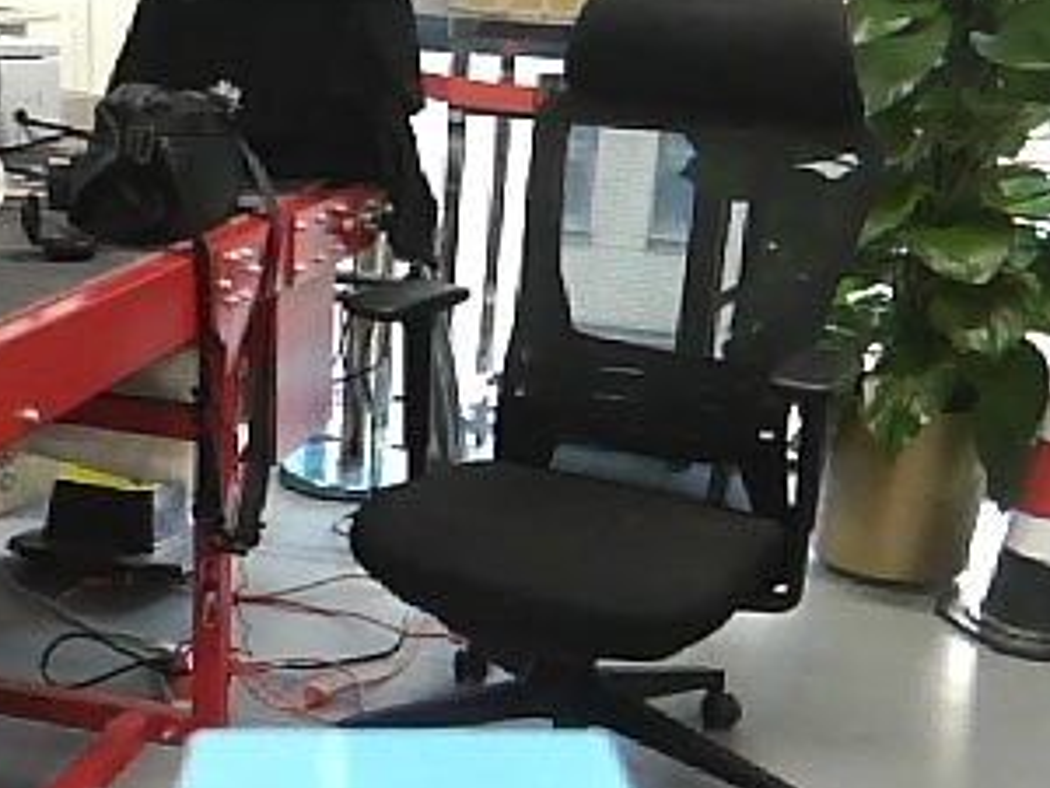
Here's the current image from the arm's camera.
Prompt: Would panning the wrist camera slightly right bring the black bag located at (162, 169) nearer the image centre?
Response: no

Prompt: For someone facing the lens head-on, which arm, right or left, would have to reach across their body to touch the leafy potted plant?
Response: right

